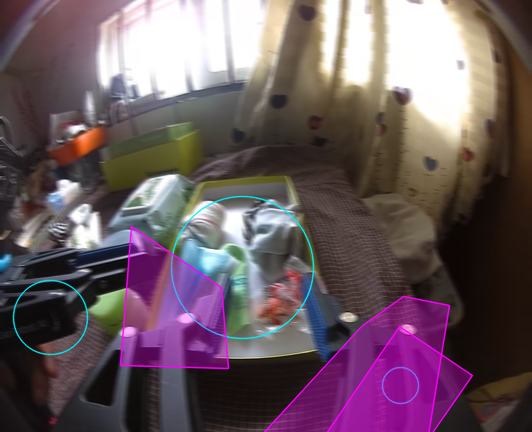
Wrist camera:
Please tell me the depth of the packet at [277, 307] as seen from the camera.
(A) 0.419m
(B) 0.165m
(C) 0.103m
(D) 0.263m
(B)
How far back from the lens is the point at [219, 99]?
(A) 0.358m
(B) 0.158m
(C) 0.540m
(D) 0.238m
(C)
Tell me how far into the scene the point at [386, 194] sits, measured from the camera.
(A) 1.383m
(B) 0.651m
(B)
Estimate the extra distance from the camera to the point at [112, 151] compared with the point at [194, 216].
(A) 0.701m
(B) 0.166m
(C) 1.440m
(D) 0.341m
(B)
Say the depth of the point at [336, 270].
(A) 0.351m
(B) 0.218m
(B)
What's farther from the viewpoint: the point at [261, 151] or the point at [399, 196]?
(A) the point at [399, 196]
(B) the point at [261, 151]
(A)
